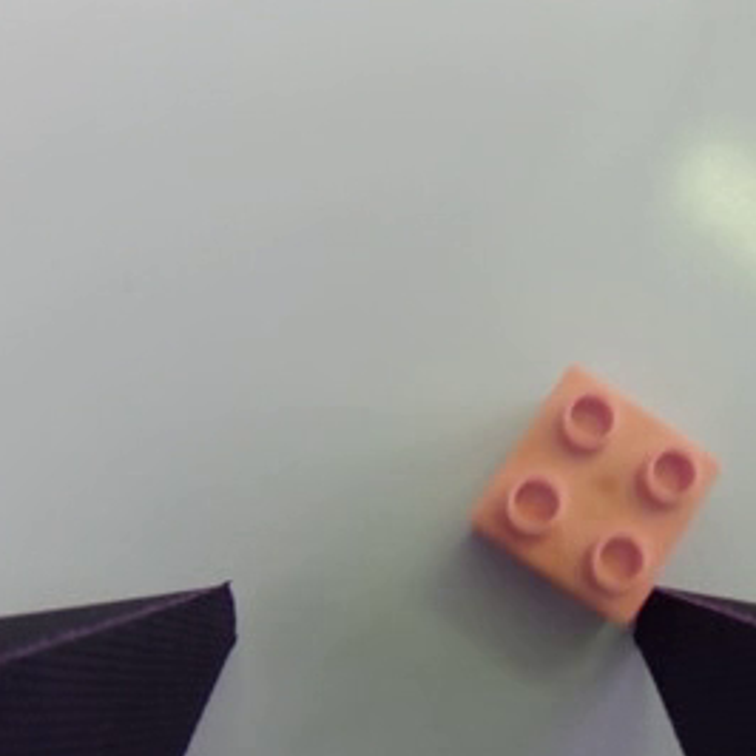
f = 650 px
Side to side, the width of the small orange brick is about 3cm.
